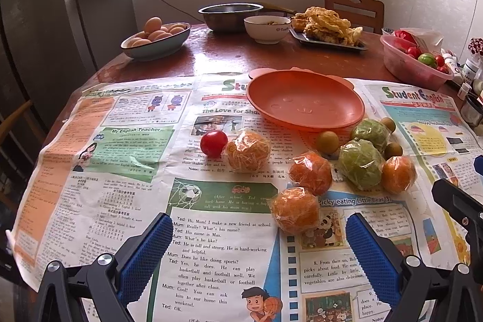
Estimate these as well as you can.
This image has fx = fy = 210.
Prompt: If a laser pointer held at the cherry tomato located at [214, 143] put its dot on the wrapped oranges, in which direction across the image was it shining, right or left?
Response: right

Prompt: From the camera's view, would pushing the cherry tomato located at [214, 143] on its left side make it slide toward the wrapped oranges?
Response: yes

